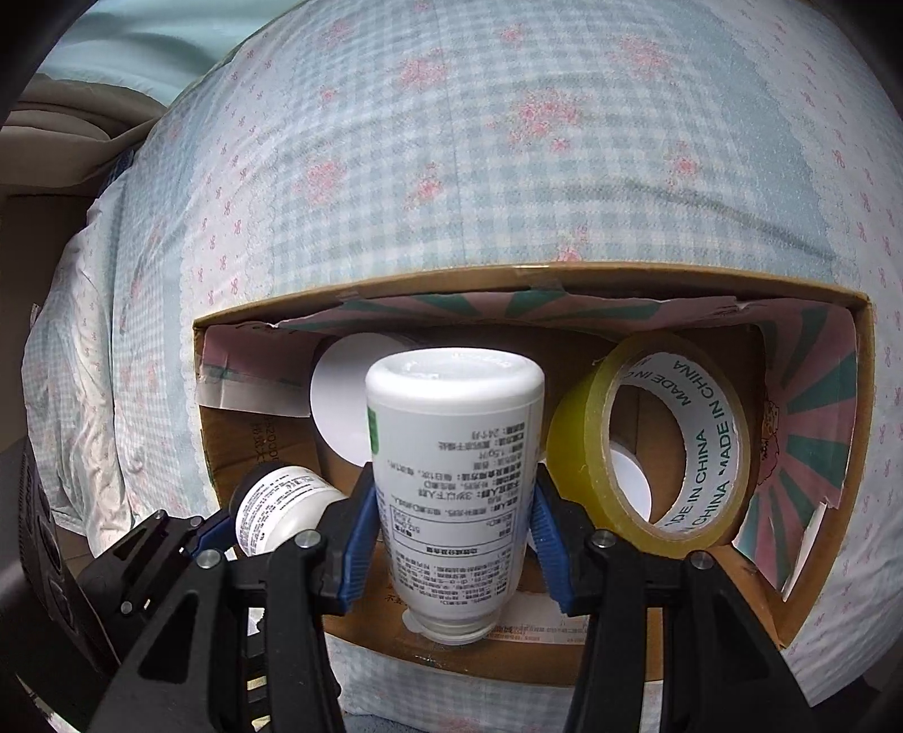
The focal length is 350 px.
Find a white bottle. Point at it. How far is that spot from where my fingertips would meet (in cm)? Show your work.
Where the fingertips would meet: at (455, 480), depth ≈ 12.9 cm
White bottle: at (456, 418), depth ≈ 7.4 cm
Ahead = object depth - fingertip depth = 7.4 - 12.9 = -5.5 cm
Right of the fingertips ≈ 0.0 cm
Down from the fingertips ≈ -2.9 cm
Total distance = √(ahead² + right² + down²) = √((-5.5)² + 0.0² + (-2.9)²) = 6.2 cm
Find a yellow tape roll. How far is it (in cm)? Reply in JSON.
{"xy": [663, 365], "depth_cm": 14.3}
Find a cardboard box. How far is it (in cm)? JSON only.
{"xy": [236, 438], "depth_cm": 17.6}
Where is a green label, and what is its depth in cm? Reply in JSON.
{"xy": [371, 416], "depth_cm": 8.5}
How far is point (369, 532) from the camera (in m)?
0.09
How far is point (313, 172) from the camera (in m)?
0.23
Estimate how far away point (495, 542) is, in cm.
8.6
